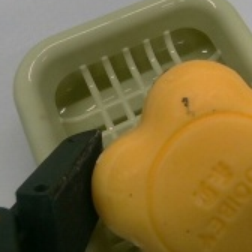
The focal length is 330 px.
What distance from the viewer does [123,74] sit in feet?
0.439

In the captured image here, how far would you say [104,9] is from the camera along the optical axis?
0.159 meters

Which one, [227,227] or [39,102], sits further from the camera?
[39,102]

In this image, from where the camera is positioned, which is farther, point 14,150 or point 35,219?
point 14,150

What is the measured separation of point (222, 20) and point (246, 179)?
0.238 ft

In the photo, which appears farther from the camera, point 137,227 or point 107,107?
point 107,107

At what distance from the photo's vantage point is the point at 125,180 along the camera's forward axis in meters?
0.071

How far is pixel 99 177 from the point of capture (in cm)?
7.5

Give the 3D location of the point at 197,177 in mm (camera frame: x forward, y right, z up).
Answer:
(66, 15, -11)

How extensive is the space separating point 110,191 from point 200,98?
1.11 inches

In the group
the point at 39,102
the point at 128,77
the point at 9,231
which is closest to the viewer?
the point at 9,231

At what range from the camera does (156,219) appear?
68mm

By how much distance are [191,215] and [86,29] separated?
0.081m

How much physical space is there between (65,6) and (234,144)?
0.411 feet

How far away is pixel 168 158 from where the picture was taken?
68 mm

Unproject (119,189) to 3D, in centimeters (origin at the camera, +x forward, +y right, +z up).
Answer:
(7.1, -0.1, -1.4)

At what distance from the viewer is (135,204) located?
0.069 m

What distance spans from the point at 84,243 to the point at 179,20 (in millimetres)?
87

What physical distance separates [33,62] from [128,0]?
2.56 inches

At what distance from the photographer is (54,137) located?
0.111 meters

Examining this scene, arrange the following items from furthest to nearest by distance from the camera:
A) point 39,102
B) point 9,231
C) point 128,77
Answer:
point 128,77, point 39,102, point 9,231

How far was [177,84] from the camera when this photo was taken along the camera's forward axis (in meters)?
0.072

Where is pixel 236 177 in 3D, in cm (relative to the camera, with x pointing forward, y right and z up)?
(6.5, 2.3, -1.1)
